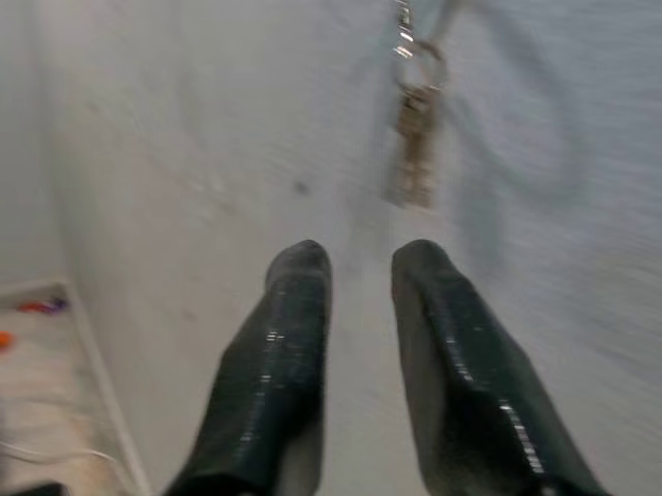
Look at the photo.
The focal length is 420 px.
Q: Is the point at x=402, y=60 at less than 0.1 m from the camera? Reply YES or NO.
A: NO
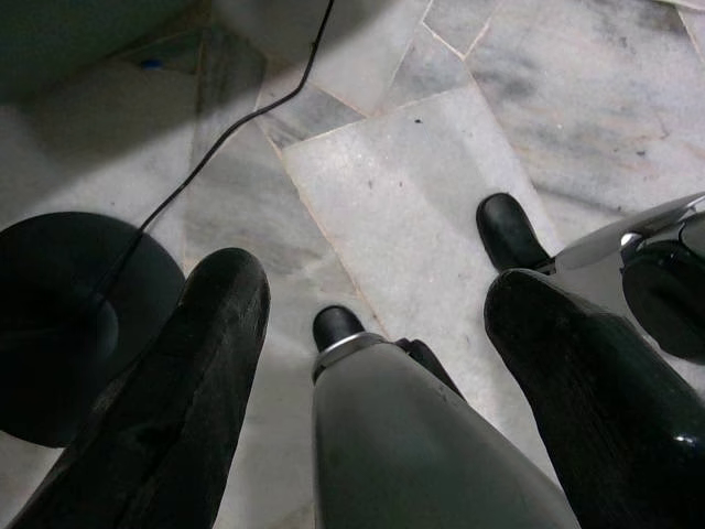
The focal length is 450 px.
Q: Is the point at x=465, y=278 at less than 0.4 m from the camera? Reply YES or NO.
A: NO
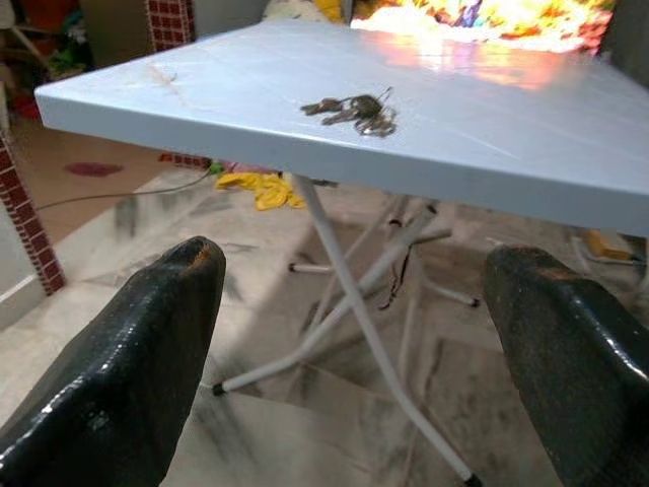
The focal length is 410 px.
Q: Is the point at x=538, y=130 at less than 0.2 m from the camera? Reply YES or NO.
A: NO
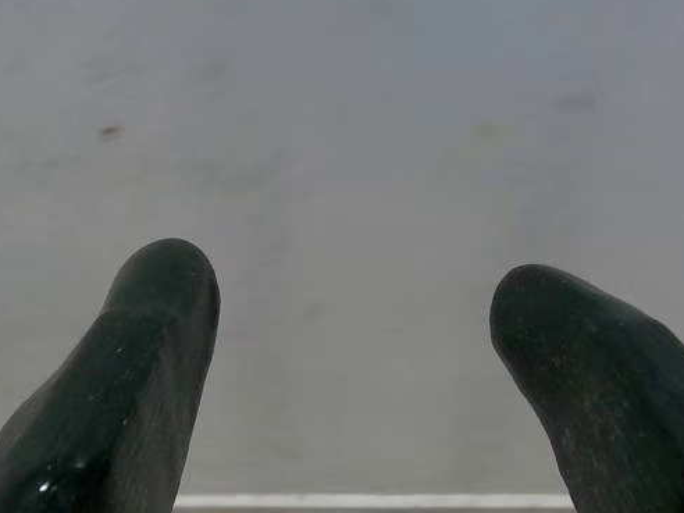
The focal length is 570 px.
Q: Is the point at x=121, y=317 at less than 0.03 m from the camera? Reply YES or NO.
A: NO
